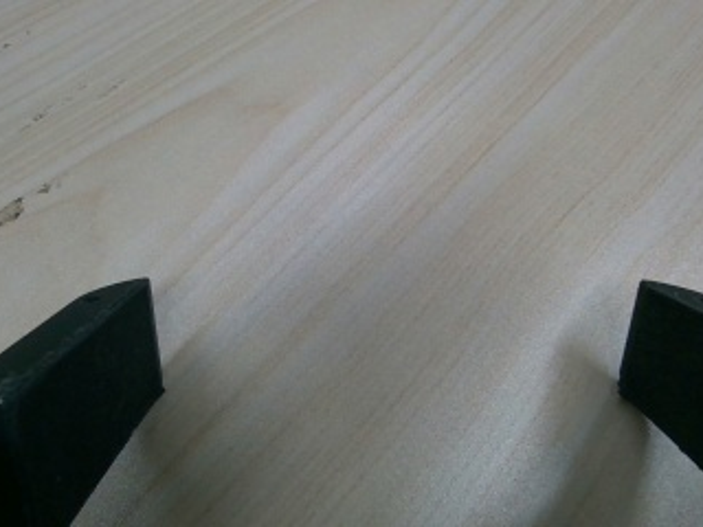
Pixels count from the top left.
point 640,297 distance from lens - 8.2cm.
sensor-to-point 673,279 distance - 11.0cm.
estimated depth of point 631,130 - 13.0cm.
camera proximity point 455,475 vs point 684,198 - Point 455,475.
